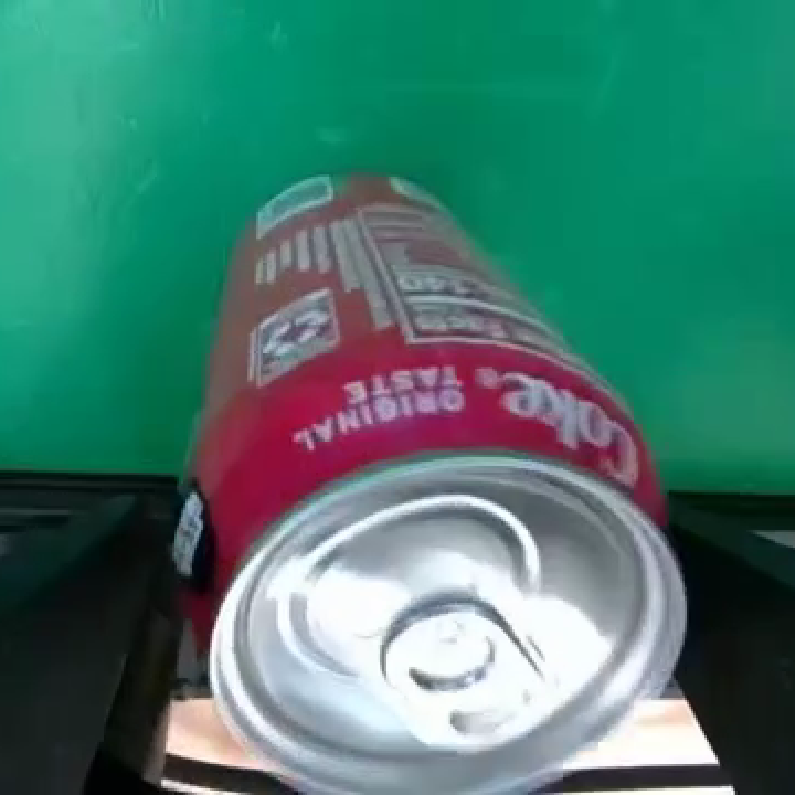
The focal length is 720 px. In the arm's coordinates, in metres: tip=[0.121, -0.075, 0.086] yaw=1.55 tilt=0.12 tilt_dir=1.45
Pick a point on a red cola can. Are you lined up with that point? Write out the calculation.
Red cola can: pixel (427, 564)
Where the gripper would land: (389, 529)
Offset right in the picture ~ -0.002 m
Offset up in the picture ~ 0.016 m, ignoring height (the point only appears below the landing spot because of the viewpoint)
Picture right, in the arm's axes = (cos(yaw), sin(yaw)) = (cos(1.55), sin(1.55)) = (0.021, 1.000)
Picture up, in the arm's axes = (-sin(yaw), cos(yaw)) = (-1.000, 0.021)
Move = offset right * picture right + offset up * picture up = -0.002 * (0.021, 1.000) + 0.016 * (-1.000, 0.021) = (-0.016, -0.002) m
Goal = tip + move = (0.121, -0.075) + (-0.016, -0.002) = (0.105, -0.077) m
Distance to move = sqrt((-0.016)**2 + (-0.002)**2) = 0.016 m
Lined up (within 0.02 m)? 0.016 < 0.02, so yes
